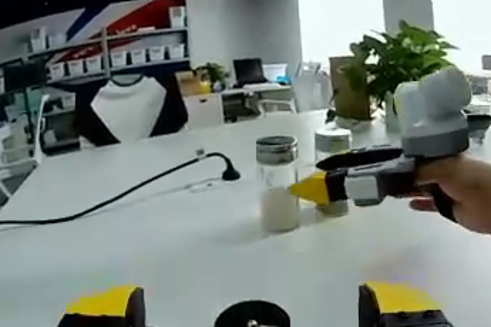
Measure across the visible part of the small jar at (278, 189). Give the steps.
Actual size ≈ 12.6 cm
Opposite edges: (276, 137), (280, 231)
Size in the image = √((280 - 276)² + (231 - 137)²) = 94 px
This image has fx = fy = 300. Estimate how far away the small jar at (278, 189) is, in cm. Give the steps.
Distance from the camera = focal length · actual size / size in the image = 300 · 12.6 / 94 = 40.2 cm
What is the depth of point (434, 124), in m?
0.216
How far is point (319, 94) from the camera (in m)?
1.977
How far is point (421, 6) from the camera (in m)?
2.160
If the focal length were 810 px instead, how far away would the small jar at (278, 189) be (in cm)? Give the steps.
Distance from the camera = focal length · actual size / size in the image = 810 · 12.6 / 94 = 108.6 cm
